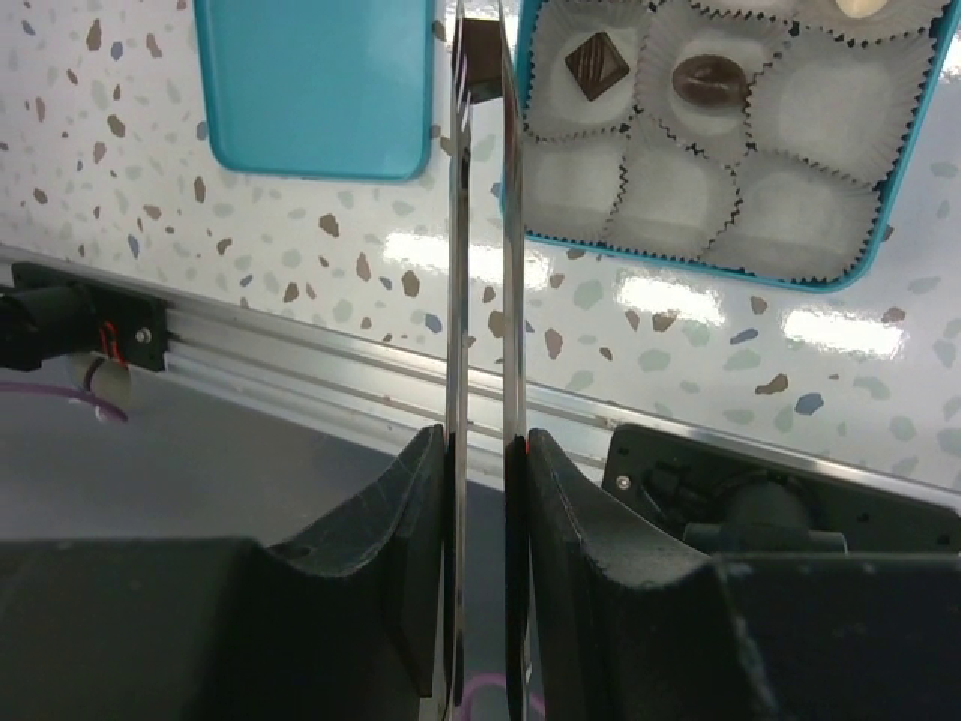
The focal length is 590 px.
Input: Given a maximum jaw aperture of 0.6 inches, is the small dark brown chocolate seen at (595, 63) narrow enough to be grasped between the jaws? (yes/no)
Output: No
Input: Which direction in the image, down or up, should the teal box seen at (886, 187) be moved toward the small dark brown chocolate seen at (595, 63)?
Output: Up
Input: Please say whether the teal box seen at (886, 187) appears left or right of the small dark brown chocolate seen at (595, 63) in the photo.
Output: Right
